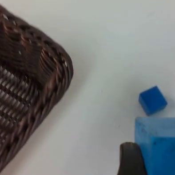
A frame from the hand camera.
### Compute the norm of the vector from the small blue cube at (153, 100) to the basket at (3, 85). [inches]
8.7 inches.

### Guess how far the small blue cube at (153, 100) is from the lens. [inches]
14.8 inches.

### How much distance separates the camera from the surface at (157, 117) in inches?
15.5 inches.

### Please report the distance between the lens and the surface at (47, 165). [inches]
14.9 inches.

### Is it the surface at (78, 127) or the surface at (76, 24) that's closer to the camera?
The surface at (78, 127).

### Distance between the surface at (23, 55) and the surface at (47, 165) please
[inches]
6.1 inches.

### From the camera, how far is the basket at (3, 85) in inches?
16.3 inches.

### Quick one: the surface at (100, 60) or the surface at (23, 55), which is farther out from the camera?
The surface at (100, 60).

